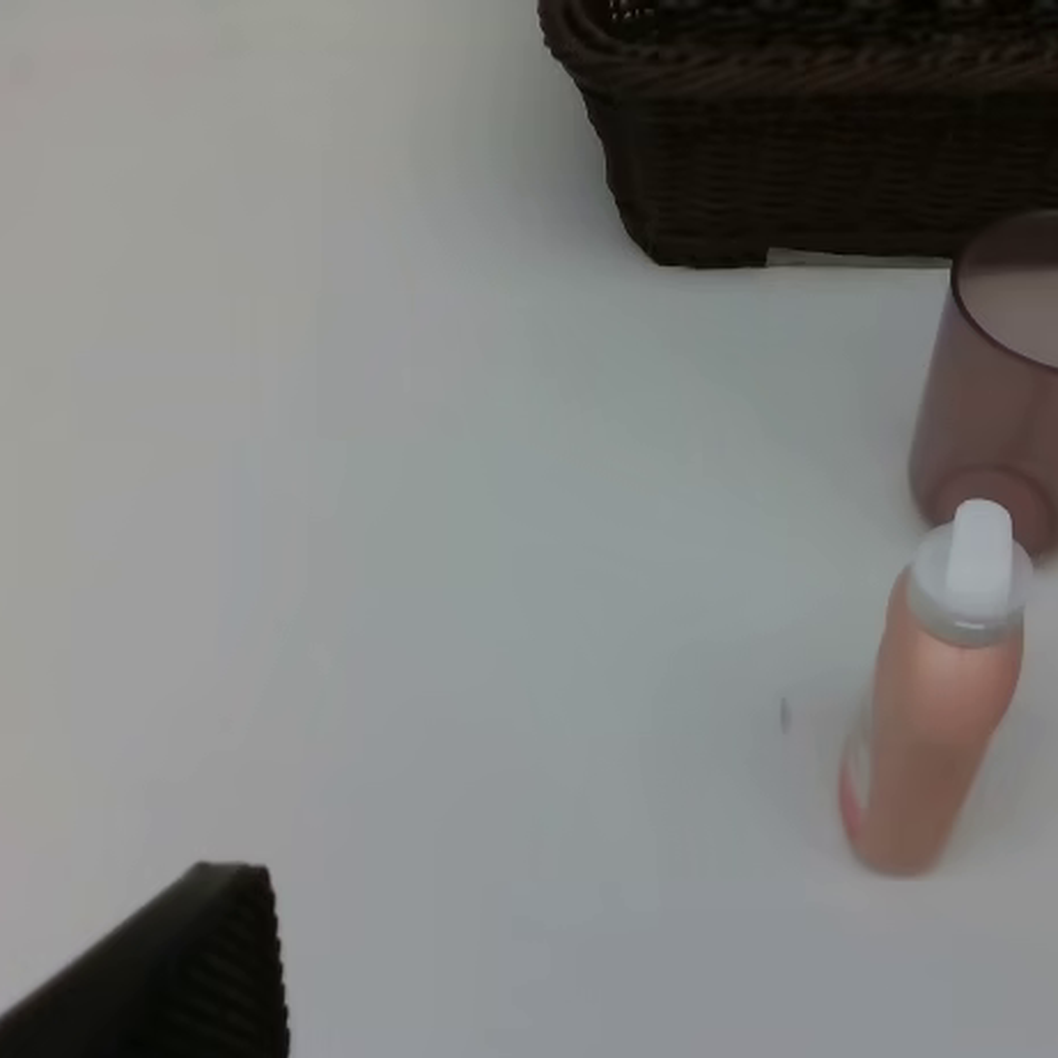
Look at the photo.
Input: 2 in of clearance, enough for the white cap? (yes/no)
Output: yes
Input: Of the dark basket @ (866, 127) and the pink bottle, which has the smaller depth?
Output: the pink bottle
Input: What depth would a depth sensor at the camera report for the white cap? (in inches) Round it.
Output: 13 in
Input: Does the width of the pink bottle exceed 3 in? (yes/no)
Output: no
